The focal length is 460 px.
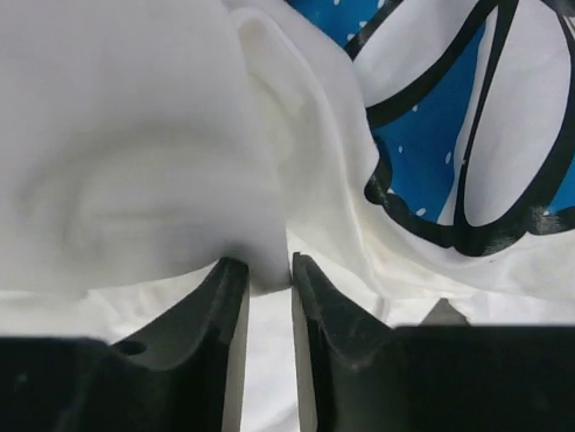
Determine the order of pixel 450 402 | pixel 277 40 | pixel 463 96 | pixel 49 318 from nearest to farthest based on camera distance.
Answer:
pixel 450 402 → pixel 277 40 → pixel 463 96 → pixel 49 318

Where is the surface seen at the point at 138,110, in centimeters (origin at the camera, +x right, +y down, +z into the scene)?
(-4.4, -3.1, 13.3)

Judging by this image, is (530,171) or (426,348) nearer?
(426,348)

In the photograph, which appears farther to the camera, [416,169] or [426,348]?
[416,169]

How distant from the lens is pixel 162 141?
13.7 cm

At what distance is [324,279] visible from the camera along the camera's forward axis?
0.118 m

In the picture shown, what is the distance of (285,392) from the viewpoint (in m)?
0.248

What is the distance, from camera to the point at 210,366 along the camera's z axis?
0.062m

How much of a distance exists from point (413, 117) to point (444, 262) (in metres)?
0.050

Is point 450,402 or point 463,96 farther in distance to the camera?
point 463,96

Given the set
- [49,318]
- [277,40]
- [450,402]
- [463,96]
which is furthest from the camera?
[49,318]

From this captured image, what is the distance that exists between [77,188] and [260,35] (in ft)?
0.277

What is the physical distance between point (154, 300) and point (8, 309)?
0.183ft

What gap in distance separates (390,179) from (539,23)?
6.5 cm

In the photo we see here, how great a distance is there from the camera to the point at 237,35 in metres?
0.117

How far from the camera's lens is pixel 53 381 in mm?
32

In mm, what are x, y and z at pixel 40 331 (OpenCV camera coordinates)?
(-98, 46, 180)

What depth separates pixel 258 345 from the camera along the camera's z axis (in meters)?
0.225

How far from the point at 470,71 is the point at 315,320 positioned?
9.5cm

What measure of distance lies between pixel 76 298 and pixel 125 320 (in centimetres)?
2.2

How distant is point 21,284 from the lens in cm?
17.1

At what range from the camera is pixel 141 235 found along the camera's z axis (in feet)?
0.513

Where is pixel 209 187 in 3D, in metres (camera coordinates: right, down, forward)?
(-0.024, -0.009, 0.141)
